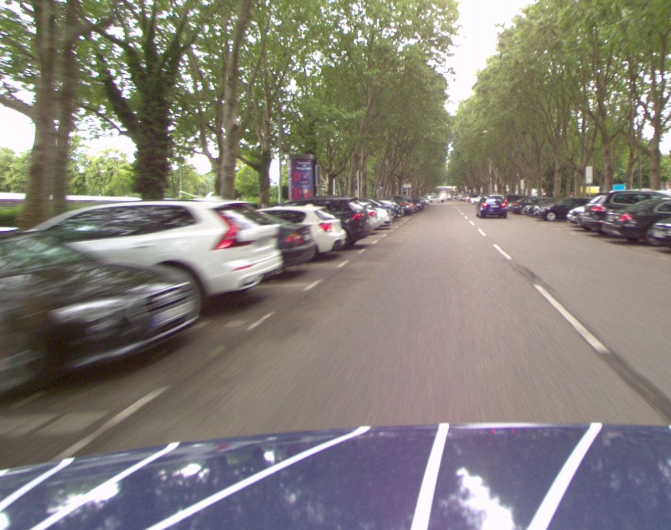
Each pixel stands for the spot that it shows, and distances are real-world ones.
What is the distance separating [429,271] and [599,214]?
333 inches

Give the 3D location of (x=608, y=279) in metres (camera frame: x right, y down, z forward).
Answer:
(5.15, 0.35, 7.69)

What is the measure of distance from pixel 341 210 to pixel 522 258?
224 inches

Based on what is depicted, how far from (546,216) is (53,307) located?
24.1 m

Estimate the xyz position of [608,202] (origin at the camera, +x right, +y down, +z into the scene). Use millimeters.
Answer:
(9454, -2032, 13834)

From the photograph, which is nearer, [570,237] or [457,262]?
[457,262]

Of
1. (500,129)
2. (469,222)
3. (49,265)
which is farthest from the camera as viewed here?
(500,129)

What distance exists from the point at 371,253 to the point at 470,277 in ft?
16.6

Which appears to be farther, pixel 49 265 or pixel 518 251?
pixel 518 251

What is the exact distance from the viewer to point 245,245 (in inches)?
268

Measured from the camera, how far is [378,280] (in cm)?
924

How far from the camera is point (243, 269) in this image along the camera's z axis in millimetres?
6872

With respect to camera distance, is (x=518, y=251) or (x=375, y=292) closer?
(x=375, y=292)

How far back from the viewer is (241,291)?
6.76m

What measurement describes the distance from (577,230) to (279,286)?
47.8 feet

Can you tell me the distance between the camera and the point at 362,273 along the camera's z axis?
10.2 m

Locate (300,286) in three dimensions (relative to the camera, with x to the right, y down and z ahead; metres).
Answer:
(-0.56, 0.38, 9.33)

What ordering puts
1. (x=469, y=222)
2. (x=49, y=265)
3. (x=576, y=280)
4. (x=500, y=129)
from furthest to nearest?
(x=500, y=129), (x=469, y=222), (x=576, y=280), (x=49, y=265)

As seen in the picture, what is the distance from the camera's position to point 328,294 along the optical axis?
8.32 meters

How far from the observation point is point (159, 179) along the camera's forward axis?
24.9 m

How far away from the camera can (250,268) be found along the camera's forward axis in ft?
23.2

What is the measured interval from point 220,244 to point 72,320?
2201 mm

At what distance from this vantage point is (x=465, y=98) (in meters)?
69.8
